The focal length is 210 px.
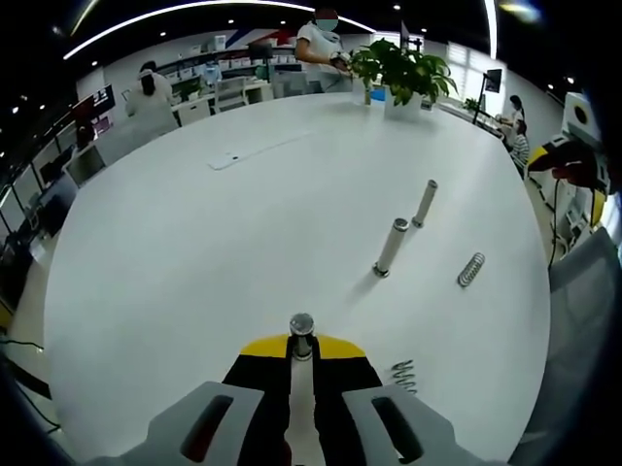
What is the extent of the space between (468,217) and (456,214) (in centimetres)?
2.4

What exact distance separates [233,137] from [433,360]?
55.4cm

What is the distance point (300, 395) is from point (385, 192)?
0.252 metres

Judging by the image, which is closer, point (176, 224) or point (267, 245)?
point (267, 245)

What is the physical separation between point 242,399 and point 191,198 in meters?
0.281

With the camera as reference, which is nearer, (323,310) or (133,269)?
(323,310)

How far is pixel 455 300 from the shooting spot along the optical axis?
14.8 cm

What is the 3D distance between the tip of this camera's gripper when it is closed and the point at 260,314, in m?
0.052

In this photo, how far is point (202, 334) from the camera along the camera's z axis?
0.136m

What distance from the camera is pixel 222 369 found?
4.66 inches

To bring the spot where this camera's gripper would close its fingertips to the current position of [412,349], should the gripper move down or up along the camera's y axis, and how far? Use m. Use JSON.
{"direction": "down", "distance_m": 0.023}

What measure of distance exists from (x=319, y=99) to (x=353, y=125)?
0.540 meters

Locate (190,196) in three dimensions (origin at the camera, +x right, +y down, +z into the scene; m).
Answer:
(-0.173, -0.068, 0.265)

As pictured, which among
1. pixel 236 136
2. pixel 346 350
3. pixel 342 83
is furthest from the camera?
pixel 342 83

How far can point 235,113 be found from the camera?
68.7cm

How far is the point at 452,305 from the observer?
0.479 feet

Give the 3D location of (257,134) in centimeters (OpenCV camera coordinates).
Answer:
(-12.1, -26.3, 44.1)

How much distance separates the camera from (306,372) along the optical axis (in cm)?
12.0

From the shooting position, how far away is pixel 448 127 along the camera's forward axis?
2.172ft

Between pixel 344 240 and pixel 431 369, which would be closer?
pixel 431 369

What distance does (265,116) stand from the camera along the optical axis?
0.579m

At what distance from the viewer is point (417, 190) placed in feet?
0.873

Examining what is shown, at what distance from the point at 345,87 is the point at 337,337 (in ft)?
4.969

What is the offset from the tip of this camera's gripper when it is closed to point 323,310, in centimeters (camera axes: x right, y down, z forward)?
(0.9, -0.6, 3.7)

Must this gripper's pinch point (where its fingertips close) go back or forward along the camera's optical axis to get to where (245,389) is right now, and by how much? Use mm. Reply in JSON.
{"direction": "back", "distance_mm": 60}

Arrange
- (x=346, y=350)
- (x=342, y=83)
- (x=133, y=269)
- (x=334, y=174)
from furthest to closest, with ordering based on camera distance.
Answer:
(x=342, y=83) > (x=334, y=174) > (x=133, y=269) > (x=346, y=350)

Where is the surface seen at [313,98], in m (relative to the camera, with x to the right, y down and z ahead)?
(0.035, -0.745, 0.876)
